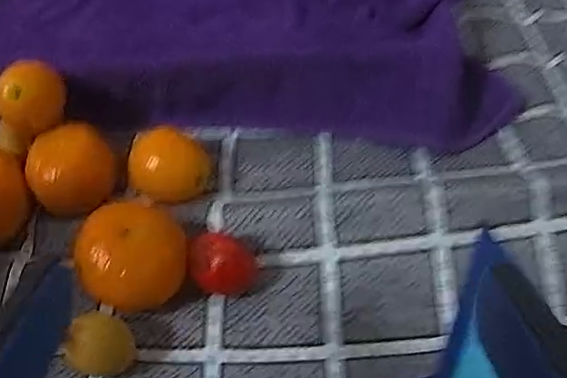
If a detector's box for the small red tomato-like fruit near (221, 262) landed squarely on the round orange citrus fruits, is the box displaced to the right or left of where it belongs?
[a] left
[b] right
a

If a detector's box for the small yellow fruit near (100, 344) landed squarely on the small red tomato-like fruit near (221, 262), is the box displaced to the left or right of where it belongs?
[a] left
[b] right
b

